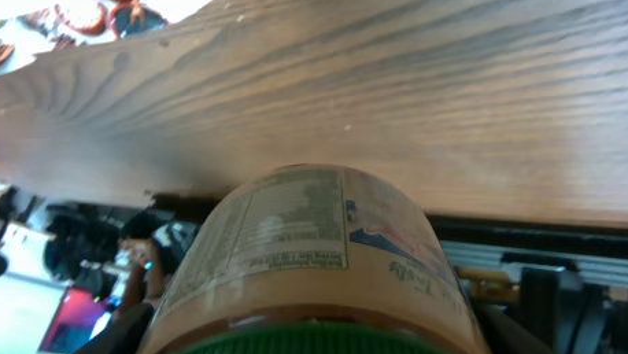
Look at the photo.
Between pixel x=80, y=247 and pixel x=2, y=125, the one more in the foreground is pixel x=2, y=125.
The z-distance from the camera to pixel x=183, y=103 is 259mm.
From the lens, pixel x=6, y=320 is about 4151mm away.
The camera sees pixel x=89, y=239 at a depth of 4335mm.
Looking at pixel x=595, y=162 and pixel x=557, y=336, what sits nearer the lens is pixel x=595, y=162.
